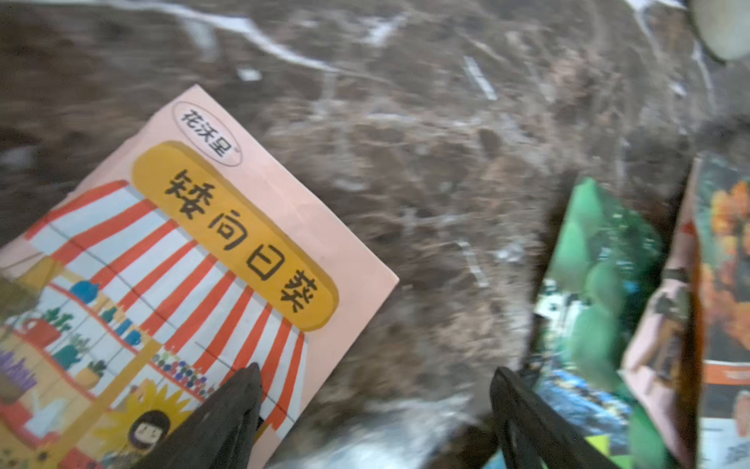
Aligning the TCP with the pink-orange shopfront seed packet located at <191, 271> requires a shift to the left.
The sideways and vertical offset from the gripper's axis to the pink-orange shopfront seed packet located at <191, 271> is 2.6 in left and 1.4 in up.
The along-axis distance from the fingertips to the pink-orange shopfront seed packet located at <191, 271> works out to 0.7 in.
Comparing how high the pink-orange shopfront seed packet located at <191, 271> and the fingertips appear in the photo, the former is higher.
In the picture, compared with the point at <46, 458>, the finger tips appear higher.
